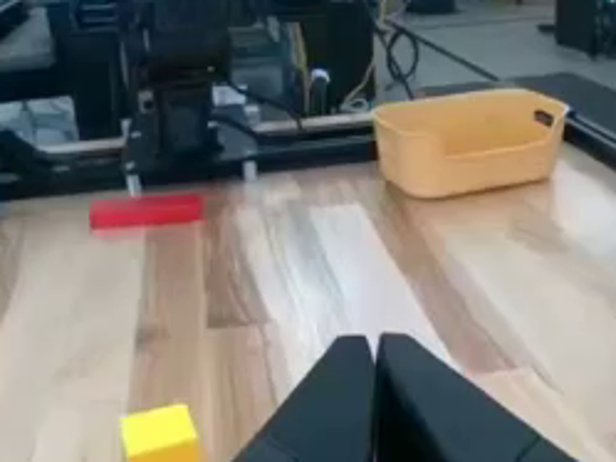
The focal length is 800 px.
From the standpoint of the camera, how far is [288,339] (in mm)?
466

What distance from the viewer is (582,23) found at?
4.785 m

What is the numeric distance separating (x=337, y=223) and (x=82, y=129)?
2.034ft

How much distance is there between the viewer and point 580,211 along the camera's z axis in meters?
0.619

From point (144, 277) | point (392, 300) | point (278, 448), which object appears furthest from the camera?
point (144, 277)

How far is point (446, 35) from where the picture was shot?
15.908 feet

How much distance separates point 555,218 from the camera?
2.008 feet

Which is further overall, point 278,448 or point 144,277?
point 144,277

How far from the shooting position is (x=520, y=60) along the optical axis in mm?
4509

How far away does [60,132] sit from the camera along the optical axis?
1.126m

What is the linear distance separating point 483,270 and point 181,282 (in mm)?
203

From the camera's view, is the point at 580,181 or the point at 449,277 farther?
the point at 580,181

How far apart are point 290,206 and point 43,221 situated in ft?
0.692

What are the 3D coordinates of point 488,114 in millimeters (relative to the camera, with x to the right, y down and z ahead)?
(163, -105, 728)

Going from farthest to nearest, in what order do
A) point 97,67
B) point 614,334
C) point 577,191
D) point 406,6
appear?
point 406,6 → point 97,67 → point 577,191 → point 614,334

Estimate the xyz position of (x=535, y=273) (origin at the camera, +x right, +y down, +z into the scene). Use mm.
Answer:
(149, 28, 528)

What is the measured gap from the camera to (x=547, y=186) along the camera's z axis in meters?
0.676

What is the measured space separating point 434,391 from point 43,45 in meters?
1.119

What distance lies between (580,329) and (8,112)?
2.864 feet

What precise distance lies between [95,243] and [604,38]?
183.37 inches

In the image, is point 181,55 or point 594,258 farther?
point 181,55

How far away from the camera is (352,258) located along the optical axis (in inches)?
22.38

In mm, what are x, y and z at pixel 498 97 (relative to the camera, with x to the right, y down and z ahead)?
(171, -120, 726)
